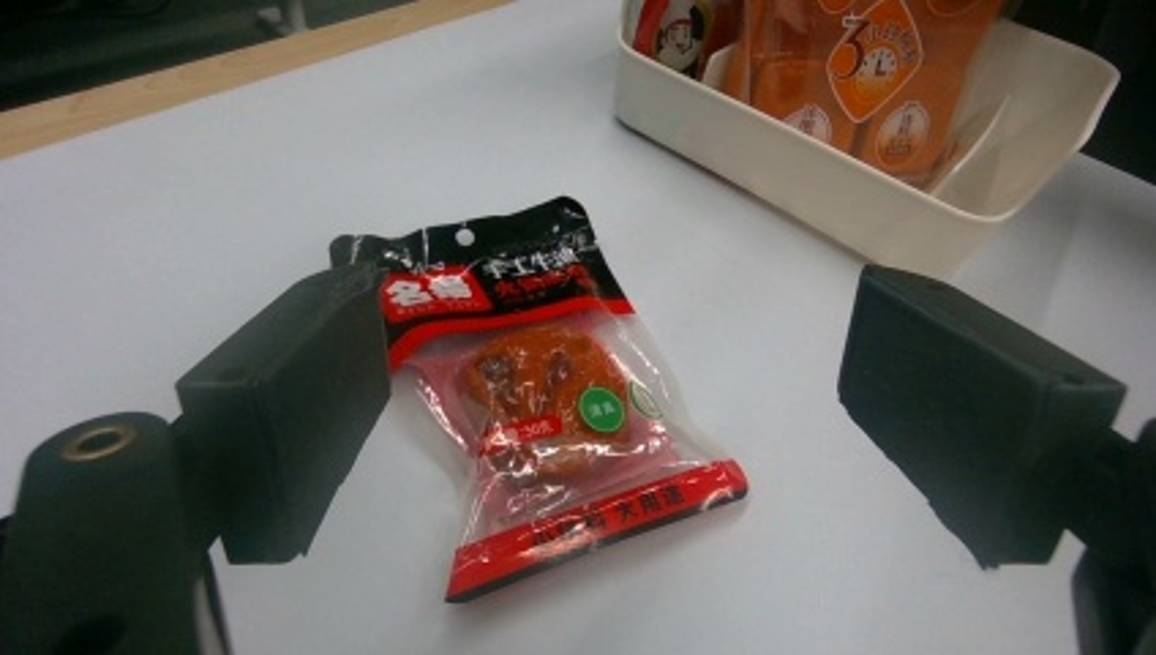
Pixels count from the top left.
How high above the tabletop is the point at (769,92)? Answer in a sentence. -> It's 5.5 centimeters up.
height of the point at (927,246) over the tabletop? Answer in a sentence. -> Its height is 2.9 centimeters.
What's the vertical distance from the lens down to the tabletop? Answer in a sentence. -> It's 19.3 centimeters up.
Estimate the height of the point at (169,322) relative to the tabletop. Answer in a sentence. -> It's 0.0 centimeters up.
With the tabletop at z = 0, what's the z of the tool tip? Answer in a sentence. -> The drop is 11.5 centimeters.
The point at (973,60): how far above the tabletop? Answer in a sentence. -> It's 7.5 centimeters up.
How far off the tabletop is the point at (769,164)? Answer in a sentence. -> Its height is 2.8 centimeters.
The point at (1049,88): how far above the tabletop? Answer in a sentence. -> Its height is 7.4 centimeters.
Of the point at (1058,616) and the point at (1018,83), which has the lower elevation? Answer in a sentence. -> It's the point at (1058,616).
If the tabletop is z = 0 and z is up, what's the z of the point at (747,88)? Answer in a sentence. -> Its height is 5.4 centimeters.
